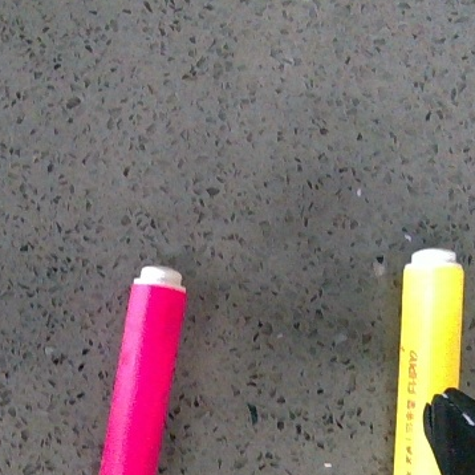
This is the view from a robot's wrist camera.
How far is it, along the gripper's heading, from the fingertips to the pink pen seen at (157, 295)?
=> 1.9 inches
